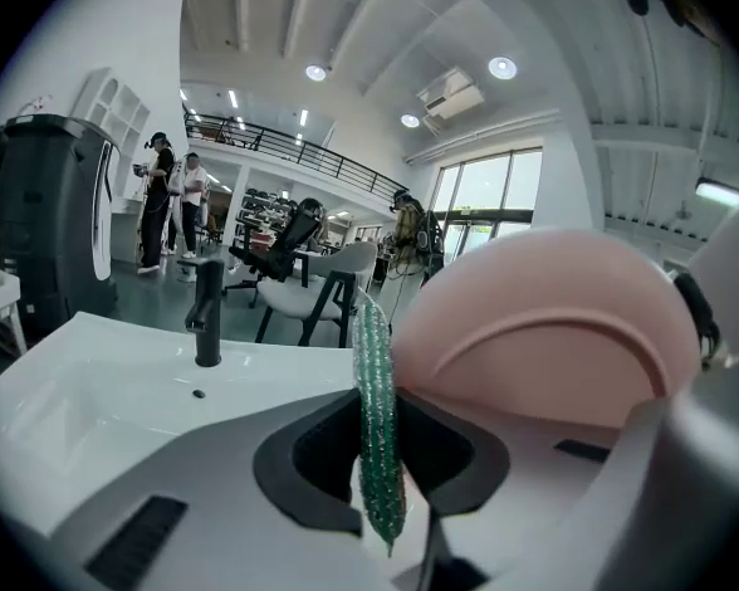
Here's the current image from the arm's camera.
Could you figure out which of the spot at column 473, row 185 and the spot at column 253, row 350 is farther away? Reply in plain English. It would be the spot at column 473, row 185.
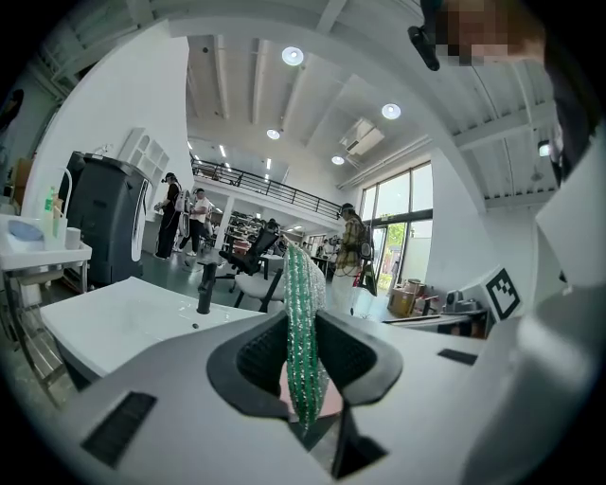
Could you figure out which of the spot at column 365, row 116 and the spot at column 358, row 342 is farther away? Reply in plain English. It would be the spot at column 365, row 116.
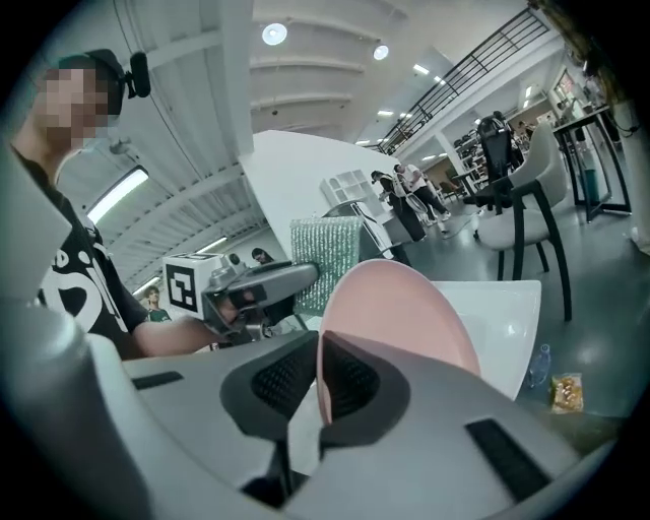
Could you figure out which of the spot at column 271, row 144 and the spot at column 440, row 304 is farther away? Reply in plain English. It would be the spot at column 271, row 144.
